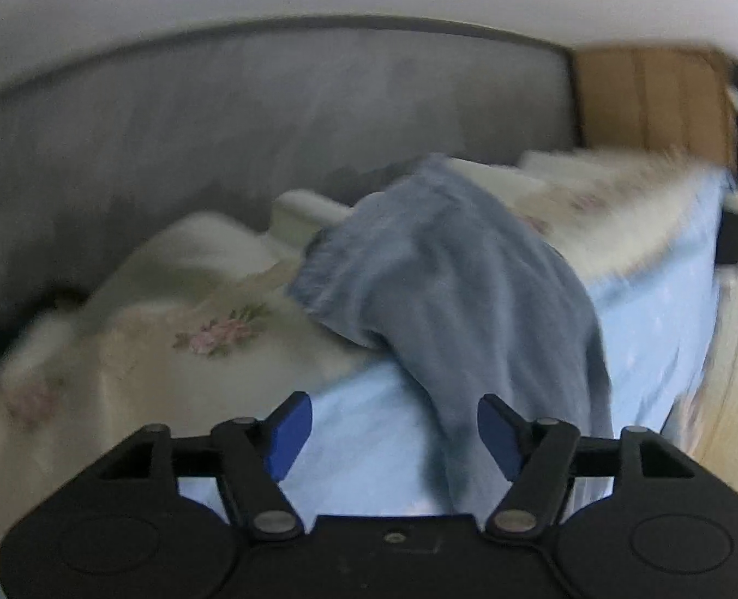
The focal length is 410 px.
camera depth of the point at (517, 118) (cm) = 102.0
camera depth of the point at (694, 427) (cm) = 109.2
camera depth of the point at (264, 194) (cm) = 70.2
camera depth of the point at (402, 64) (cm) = 77.7
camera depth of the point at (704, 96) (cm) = 74.8
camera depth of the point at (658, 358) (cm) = 61.9
